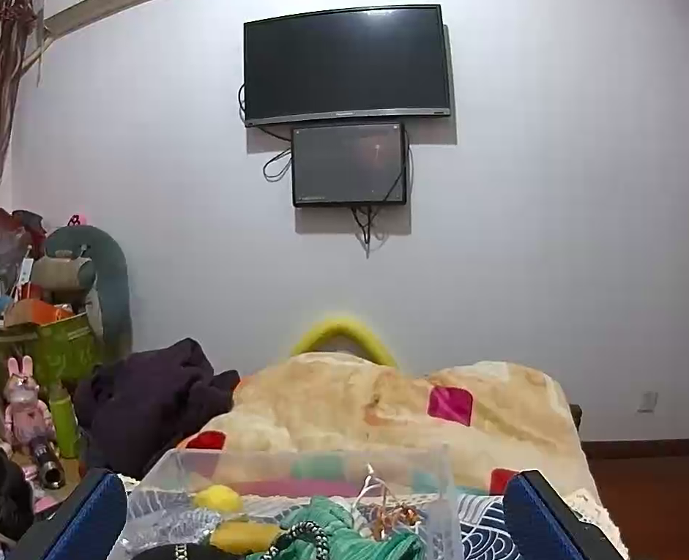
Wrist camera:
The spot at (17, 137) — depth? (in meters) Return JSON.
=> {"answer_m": 1.81}
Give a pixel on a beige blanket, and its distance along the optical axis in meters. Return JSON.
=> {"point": [362, 400], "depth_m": 0.83}
